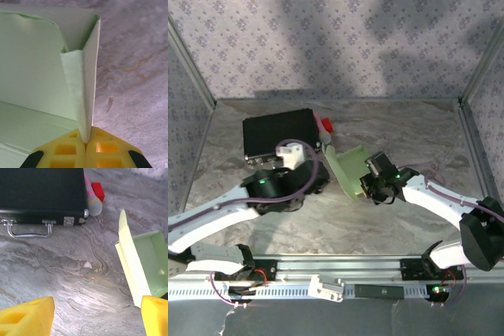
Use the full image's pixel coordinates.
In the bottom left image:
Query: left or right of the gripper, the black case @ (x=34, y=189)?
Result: left
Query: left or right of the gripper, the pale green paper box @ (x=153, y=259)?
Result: right
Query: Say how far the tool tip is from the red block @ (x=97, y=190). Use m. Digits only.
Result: 0.420
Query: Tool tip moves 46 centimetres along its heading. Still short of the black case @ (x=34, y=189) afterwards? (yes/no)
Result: No.
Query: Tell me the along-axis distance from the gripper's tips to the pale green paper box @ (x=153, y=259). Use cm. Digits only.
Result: 23.8
